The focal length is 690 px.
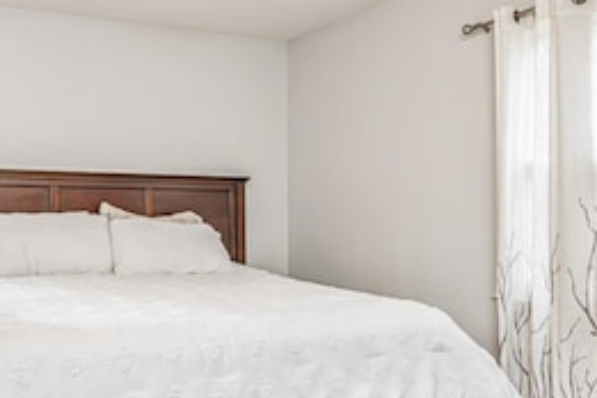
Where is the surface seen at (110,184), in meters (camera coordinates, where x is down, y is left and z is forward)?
(-0.10, 1.18, 4.21)

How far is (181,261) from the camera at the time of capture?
377 centimetres

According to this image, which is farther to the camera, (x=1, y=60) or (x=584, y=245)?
(x=1, y=60)

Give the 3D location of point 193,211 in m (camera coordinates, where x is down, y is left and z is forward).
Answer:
(0.08, 0.70, 4.51)

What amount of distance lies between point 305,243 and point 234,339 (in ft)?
9.15

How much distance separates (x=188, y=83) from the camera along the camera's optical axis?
4.76 m

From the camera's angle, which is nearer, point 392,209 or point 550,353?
point 550,353

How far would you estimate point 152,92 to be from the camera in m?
4.59

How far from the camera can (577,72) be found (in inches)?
124

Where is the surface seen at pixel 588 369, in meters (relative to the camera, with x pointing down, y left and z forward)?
(0.70, -1.13, 3.02)

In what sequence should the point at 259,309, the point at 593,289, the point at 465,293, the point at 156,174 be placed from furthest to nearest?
the point at 156,174 → the point at 465,293 → the point at 593,289 → the point at 259,309

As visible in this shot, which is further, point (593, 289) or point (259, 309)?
point (593, 289)

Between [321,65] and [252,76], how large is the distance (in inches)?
20.4

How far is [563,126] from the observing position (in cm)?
315

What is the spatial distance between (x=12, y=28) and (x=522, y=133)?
2875mm

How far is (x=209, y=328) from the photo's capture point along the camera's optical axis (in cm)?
216

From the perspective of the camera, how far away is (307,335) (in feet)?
7.46

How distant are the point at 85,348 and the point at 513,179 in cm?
217

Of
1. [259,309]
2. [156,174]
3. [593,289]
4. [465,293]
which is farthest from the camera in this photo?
[156,174]

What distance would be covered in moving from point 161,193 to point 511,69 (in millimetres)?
2103

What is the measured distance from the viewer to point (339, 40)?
4642mm

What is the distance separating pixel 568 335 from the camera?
121 inches

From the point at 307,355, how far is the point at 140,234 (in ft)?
5.98
